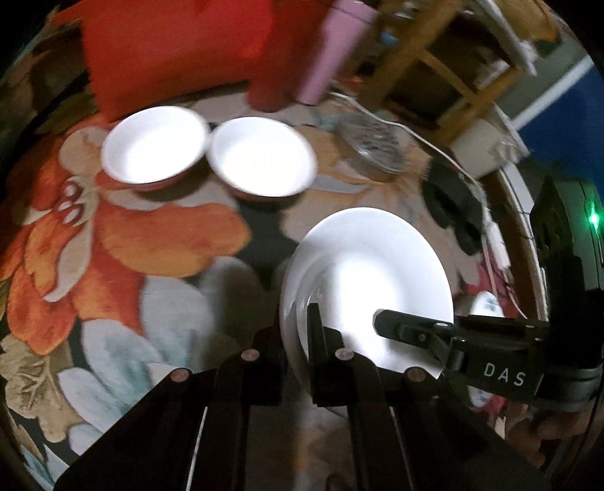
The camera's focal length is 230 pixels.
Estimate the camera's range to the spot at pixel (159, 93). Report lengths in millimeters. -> 217 mm
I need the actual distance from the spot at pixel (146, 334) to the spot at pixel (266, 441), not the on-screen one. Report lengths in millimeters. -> 147 mm
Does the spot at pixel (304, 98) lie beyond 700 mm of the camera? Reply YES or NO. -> NO
